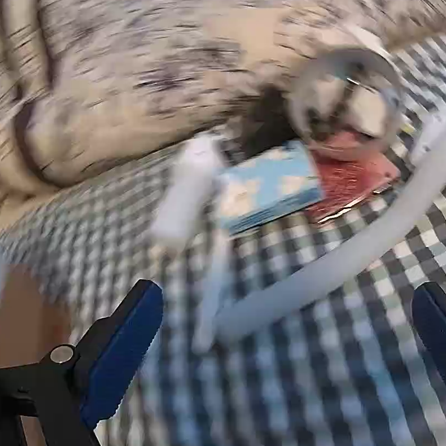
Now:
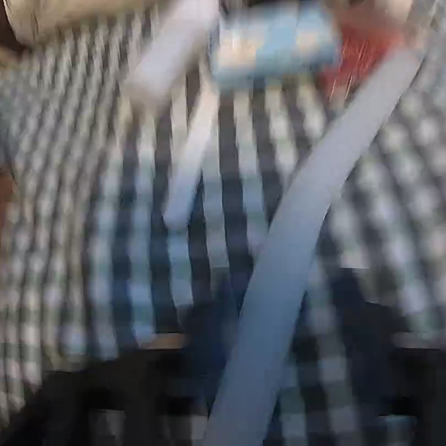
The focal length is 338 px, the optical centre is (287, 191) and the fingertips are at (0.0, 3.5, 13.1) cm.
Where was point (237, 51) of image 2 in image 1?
[236, 201]
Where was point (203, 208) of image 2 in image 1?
[225, 333]
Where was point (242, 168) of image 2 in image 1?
[253, 297]
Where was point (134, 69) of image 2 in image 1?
[157, 216]
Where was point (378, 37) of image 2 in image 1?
[357, 162]
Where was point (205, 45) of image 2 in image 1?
[213, 191]
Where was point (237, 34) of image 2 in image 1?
[235, 184]
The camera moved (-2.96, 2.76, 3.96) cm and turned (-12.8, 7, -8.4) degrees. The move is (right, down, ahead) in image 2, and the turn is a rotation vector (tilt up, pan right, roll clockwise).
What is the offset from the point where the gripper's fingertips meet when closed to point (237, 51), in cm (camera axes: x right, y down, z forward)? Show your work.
Match in image 1: (236, 201)
Lens distortion: too large to triangulate
Estimated depth ~ 17.4 cm
Right of the camera ~ -2.8 cm
Down from the camera ~ -7.7 cm
From the fingertips = (right, down, depth) - fingertips = (-2.8, -7.7, 17.4) - (0.0, 3.5, 13.1) = (-2.8, -11.2, 4.3) cm
Is that point where the fingertips would close? no
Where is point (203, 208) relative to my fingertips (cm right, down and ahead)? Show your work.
Match in image 1: (225, 333)
Lens distortion: too large to triangulate
Estimated depth ~ 15.2 cm
Right of the camera = (x - centre x) * depth / focal length = (203 - 287) * 15.2 / 338 = -3.8 cm
Down from the camera = (y - centre y) * depth / focal length = (208 - 191) * 15.2 / 338 = 0.8 cm
From the fingertips = (right, down, depth) - fingertips = (-3.8, 0.8, 15.2) - (0.0, 3.5, 13.1) = (-3.8, -2.7, 2.1) cm
Is that point where the fingertips would close? no
